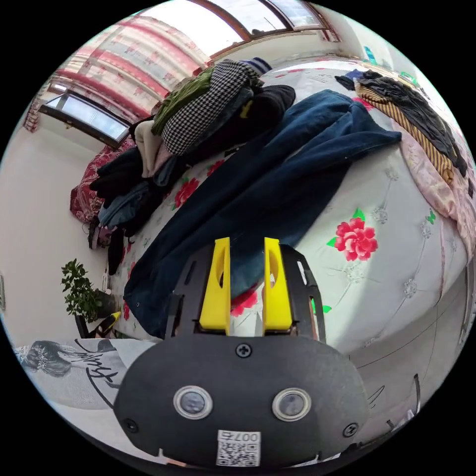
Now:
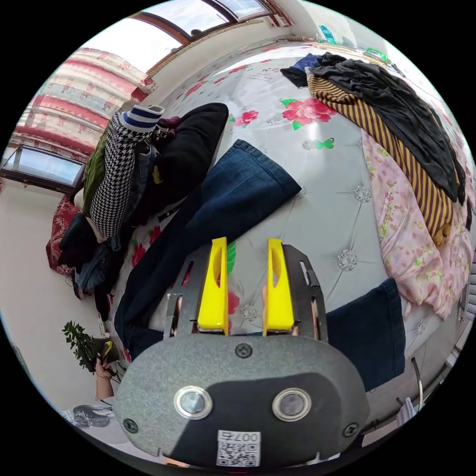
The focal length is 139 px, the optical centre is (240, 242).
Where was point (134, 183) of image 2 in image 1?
[223, 110]
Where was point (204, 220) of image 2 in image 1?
[288, 138]
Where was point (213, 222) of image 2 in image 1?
[296, 140]
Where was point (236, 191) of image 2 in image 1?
[314, 127]
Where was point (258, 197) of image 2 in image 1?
[330, 132]
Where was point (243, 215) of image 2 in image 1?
[319, 140]
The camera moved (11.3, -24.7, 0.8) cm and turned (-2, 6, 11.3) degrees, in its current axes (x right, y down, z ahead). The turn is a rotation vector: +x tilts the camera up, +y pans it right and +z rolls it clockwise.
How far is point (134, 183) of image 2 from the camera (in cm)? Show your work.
Match in image 1: (223, 110)
Lens distortion: too large to triangulate
Depth by eye ≈ 28.2 cm
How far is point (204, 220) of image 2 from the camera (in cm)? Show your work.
Match in image 1: (288, 138)
Lens distortion: too large to triangulate
Depth by eye ≈ 27.8 cm
